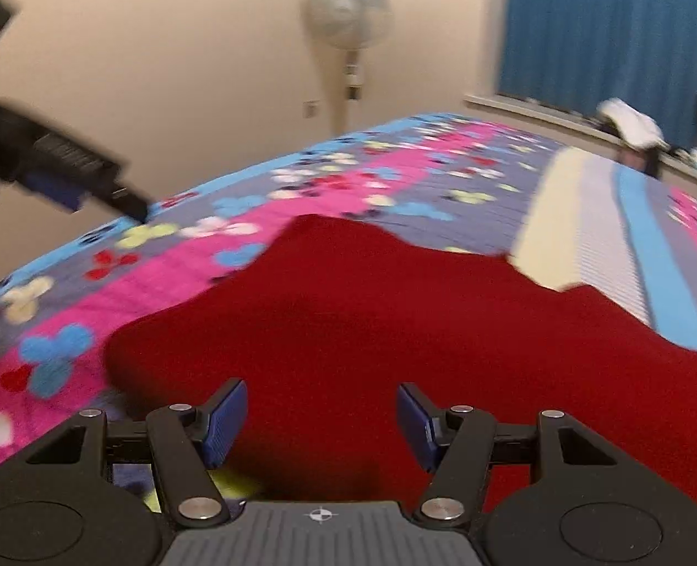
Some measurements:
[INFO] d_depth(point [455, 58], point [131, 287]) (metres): 1.50
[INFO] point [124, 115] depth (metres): 1.21
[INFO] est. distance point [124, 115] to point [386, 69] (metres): 1.39
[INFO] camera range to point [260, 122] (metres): 1.83
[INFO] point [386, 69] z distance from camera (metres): 2.01
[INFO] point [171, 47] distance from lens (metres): 1.25
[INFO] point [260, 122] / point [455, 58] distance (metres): 1.05
